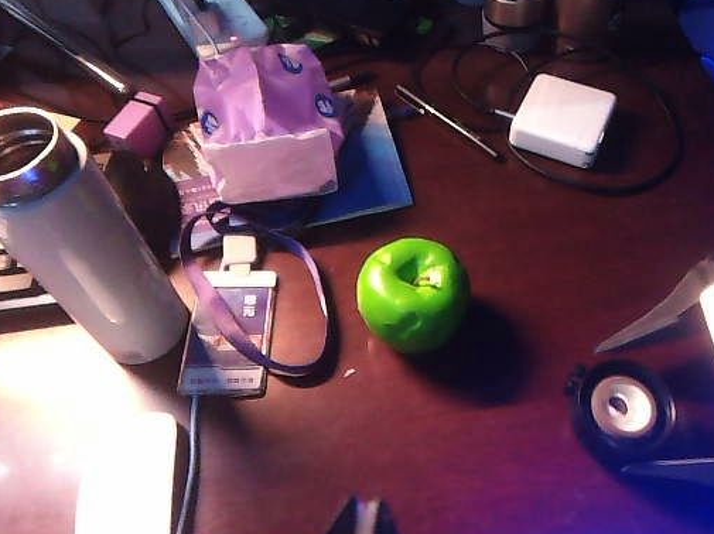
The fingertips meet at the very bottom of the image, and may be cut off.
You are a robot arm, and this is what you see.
**How far is the black thermos bottle cap at column 624, row 407 laterally from where the fingertips are?**
5.2 inches to the right

**Along the approach direction, how far is the black thermos bottle cap at column 624, row 407 past the fingertips?**
9.8 inches

